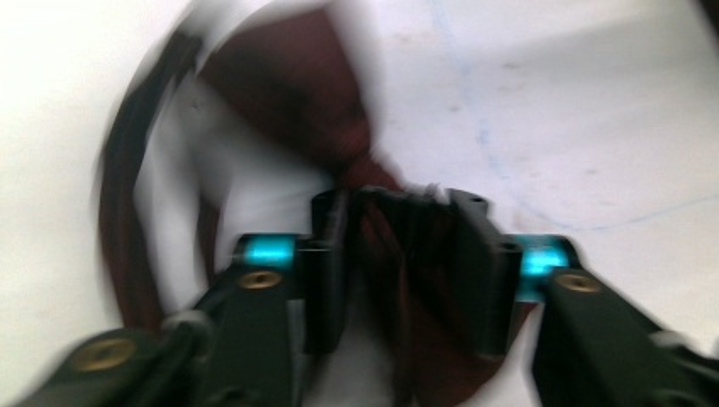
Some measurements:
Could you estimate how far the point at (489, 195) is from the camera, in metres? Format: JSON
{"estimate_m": 0.118}
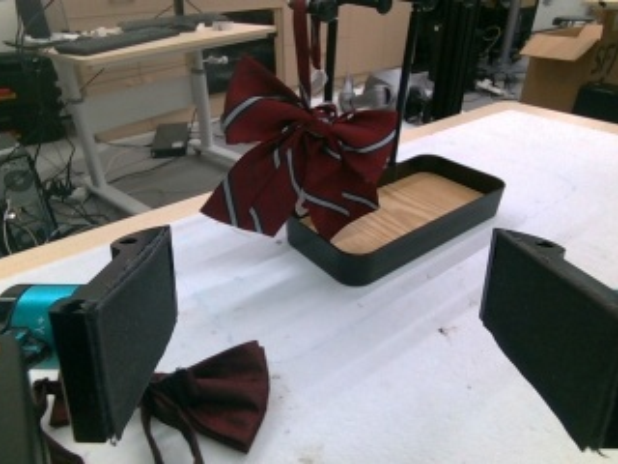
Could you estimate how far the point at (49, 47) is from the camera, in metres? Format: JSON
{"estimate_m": 1.256}
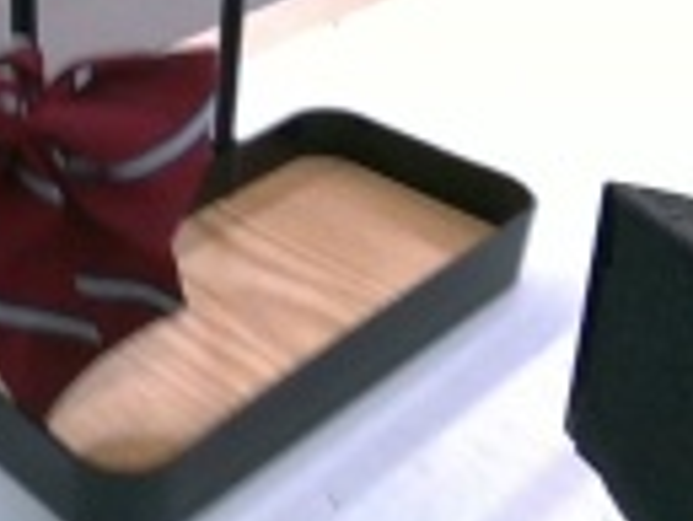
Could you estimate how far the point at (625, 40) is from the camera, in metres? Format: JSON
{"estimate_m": 0.602}
